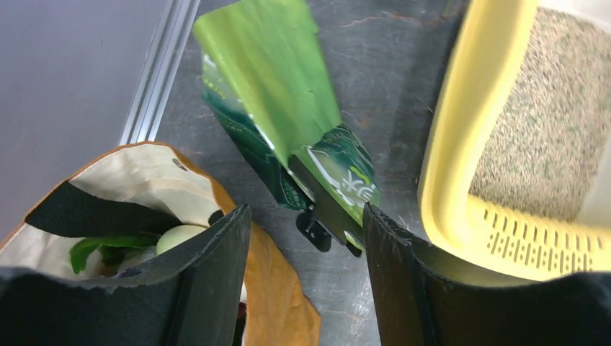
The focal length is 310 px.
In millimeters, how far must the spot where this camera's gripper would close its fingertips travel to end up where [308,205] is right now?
85

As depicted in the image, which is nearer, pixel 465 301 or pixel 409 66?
pixel 465 301

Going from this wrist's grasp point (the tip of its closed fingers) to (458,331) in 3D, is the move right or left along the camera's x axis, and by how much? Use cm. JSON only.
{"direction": "right", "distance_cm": 3.0}

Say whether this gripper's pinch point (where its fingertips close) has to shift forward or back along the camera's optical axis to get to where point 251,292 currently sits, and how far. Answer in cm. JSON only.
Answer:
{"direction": "forward", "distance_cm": 5.3}

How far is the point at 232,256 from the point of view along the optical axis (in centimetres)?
11.5

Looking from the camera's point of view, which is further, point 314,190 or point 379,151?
point 379,151

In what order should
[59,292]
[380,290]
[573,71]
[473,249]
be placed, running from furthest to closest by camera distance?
[573,71] → [473,249] → [380,290] → [59,292]

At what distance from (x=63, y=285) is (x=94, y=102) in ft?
1.35

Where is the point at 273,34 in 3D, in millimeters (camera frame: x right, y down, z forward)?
(-29, -109, 244)

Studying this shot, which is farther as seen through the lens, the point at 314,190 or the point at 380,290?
the point at 314,190

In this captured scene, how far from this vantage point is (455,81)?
0.33 metres

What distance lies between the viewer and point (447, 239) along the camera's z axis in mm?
334

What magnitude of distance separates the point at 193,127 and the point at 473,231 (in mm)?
364

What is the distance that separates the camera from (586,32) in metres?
0.41

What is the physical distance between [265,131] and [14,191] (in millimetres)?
283

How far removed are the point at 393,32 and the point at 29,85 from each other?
41.0cm

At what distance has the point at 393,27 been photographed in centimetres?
41.6

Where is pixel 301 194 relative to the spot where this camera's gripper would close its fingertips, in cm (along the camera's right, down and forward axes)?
(-0.5, -0.3, 8.5)

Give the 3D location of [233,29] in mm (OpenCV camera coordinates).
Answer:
(-55, -103, 221)

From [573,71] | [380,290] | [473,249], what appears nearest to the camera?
[380,290]

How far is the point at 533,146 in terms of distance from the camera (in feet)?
1.36

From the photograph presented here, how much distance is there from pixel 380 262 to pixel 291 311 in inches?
10.76

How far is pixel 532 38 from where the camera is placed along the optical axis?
409mm

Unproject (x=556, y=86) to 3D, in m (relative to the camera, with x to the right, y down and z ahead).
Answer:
(0.329, -0.117, 0.412)

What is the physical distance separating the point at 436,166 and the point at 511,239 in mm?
113

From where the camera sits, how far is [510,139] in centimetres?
41.2

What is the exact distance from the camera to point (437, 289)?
2.56 inches
